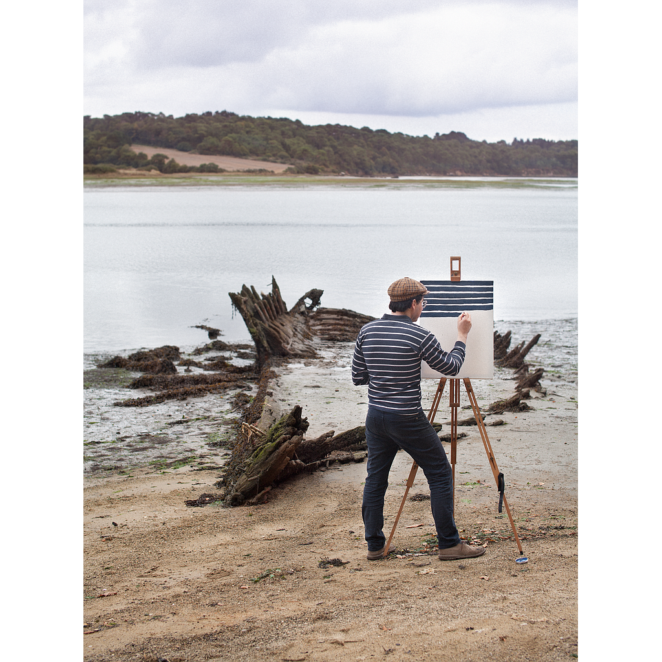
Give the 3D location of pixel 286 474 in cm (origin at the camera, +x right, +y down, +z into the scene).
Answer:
(-37, 121, 602)

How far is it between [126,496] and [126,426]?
112 inches

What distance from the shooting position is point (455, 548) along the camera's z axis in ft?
13.1

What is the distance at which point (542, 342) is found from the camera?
1436cm

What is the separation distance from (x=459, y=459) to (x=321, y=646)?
343cm

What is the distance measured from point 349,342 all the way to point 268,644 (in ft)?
35.6

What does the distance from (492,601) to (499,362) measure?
871 centimetres

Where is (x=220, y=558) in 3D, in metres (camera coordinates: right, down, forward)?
(-0.69, 1.42, 4.46)

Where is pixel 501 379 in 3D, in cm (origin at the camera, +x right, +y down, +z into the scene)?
(251, 72, 1053)

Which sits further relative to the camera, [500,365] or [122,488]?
[500,365]

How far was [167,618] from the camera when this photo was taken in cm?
356

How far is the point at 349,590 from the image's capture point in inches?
145

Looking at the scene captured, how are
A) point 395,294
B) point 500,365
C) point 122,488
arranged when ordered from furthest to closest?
point 500,365
point 122,488
point 395,294

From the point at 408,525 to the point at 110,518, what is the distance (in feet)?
7.46

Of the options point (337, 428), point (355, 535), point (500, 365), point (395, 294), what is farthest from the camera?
point (500, 365)

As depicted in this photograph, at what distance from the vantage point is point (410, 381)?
3.88 metres

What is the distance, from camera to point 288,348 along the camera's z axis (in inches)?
487

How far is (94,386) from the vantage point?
11203 millimetres

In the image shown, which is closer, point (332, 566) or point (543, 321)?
point (332, 566)

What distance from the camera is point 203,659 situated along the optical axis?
3086 millimetres

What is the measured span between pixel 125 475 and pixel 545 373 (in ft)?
22.0

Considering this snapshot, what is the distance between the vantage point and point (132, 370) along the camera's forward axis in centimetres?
1248

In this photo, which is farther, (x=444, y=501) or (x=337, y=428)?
(x=337, y=428)
